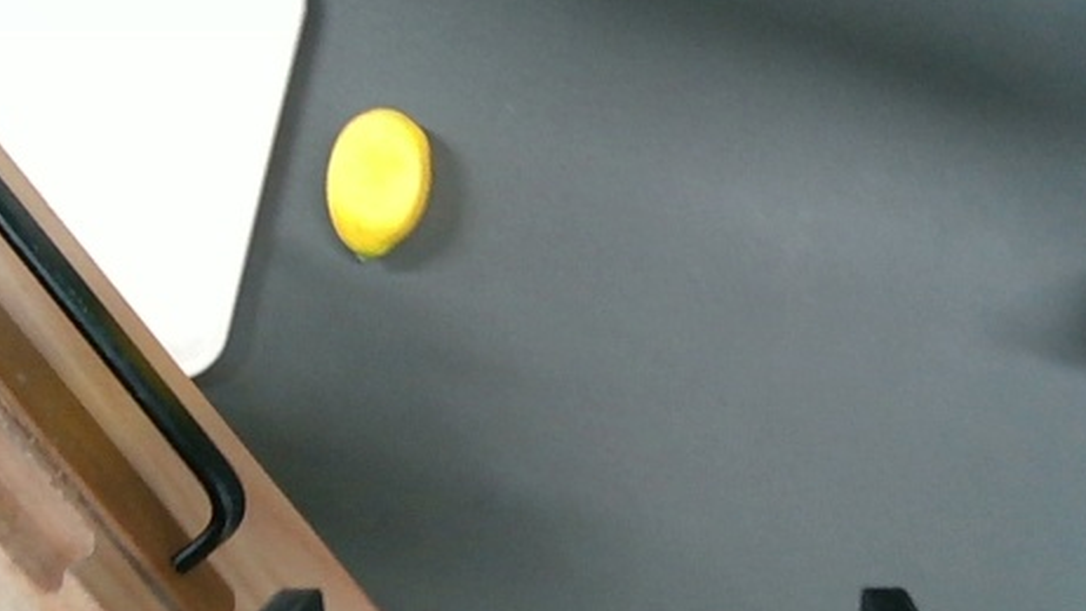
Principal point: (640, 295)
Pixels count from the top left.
**Question:** Locate the lemon in 3D relative to the camera. Output x, y, z in cm, where the axes are x right, y up, z backward.
**Answer:** [-14.8, 8.2, -51.8]

